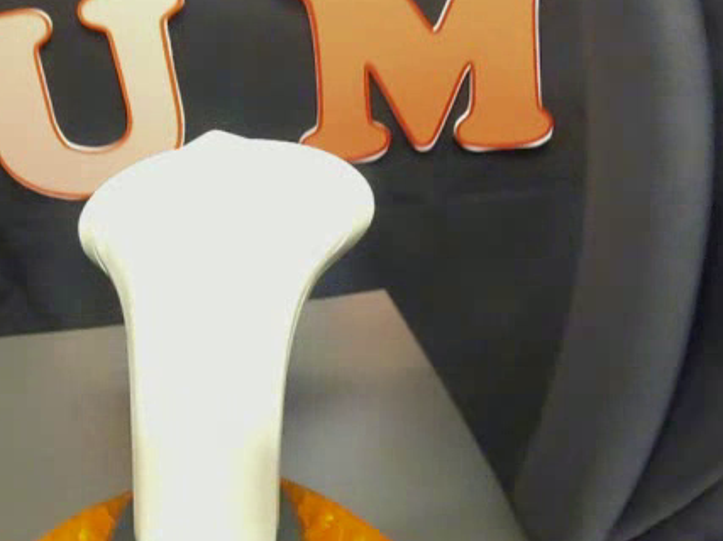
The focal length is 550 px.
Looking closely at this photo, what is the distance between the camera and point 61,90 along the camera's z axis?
0.662 m

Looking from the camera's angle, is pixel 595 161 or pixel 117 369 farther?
pixel 117 369

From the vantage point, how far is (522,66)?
2.324 ft

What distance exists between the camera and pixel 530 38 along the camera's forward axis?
0.690 meters

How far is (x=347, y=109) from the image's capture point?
711 millimetres

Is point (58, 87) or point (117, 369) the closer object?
point (117, 369)

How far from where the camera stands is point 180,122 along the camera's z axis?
0.704m

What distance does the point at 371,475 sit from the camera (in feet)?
0.867

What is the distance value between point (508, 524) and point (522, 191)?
0.651 m

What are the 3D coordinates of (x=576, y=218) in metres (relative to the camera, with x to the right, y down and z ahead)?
(0.346, -0.089, 0.831)

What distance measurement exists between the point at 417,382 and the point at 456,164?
50.8 cm

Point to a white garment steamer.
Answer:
(210,379)

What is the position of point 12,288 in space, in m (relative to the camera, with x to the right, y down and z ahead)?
(-0.622, 0.039, 0.857)

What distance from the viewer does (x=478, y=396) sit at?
978 mm

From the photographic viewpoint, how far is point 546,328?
3.036ft

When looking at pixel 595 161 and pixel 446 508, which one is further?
pixel 446 508

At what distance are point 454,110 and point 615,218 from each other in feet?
1.994

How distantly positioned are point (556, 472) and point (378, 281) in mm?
647
